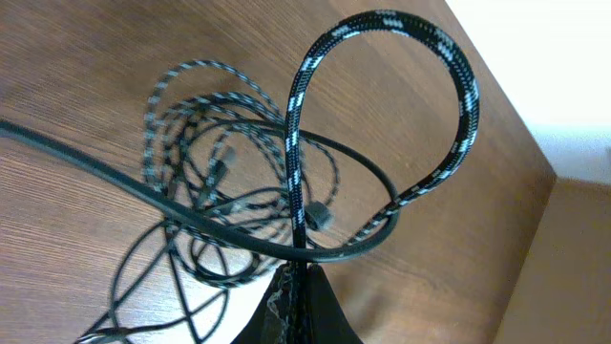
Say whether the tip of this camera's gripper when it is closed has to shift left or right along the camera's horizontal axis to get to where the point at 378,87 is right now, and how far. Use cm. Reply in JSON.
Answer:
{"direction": "right", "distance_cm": 10.0}

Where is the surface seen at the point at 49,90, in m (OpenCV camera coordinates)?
(-0.196, -0.063, 0.234)

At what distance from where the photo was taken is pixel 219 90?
0.305 metres

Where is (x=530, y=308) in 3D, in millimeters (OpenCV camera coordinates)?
(614, 371, 840)

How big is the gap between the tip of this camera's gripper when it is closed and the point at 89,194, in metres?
0.247

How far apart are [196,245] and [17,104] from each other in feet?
0.609

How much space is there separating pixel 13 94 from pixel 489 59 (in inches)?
25.81

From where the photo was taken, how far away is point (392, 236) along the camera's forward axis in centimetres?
50.7

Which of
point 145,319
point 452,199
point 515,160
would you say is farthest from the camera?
point 515,160

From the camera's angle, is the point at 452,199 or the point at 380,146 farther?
the point at 452,199

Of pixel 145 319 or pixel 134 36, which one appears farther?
pixel 145 319

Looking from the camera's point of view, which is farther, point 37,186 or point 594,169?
point 594,169

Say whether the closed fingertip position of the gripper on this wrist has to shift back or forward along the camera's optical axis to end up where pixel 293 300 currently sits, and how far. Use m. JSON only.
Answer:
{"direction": "back", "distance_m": 0.024}

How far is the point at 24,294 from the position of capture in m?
0.248

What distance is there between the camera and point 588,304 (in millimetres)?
766

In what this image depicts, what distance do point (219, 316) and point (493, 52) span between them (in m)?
0.595

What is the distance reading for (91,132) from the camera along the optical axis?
9.97 inches

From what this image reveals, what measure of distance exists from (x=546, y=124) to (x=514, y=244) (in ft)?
1.063

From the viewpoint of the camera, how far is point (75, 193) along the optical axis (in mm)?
255

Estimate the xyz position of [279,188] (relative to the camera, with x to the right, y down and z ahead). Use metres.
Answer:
(-0.031, 0.019, 0.358)

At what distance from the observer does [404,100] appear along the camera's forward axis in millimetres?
460

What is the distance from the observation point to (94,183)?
0.261 m

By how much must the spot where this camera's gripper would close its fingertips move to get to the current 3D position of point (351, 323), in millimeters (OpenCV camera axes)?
(73, 206, 395)

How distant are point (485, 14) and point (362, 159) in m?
0.295

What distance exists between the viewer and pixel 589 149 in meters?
0.694

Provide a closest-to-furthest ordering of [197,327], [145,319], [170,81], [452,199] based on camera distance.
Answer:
[170,81]
[145,319]
[197,327]
[452,199]

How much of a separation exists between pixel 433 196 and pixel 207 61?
17.27 inches
